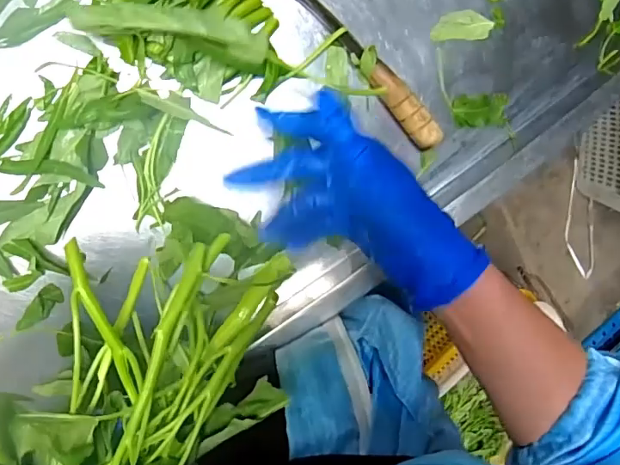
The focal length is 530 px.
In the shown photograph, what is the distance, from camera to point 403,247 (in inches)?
11.71

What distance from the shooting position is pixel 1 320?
1.410 feet

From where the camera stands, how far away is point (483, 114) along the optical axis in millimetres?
472

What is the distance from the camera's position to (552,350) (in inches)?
11.62

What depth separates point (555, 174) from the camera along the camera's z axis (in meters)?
1.416

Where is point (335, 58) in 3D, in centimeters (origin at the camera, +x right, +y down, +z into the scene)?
(2.6, -15.0, 44.4)

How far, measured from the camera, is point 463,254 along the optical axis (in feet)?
0.965

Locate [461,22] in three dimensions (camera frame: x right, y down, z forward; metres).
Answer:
(0.150, -0.198, 0.461)

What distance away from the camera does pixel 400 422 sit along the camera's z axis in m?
0.358

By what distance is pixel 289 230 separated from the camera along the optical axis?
0.343 meters

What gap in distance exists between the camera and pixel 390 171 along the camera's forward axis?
295 millimetres

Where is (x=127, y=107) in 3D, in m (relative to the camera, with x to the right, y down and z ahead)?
(-0.140, -0.102, 0.395)
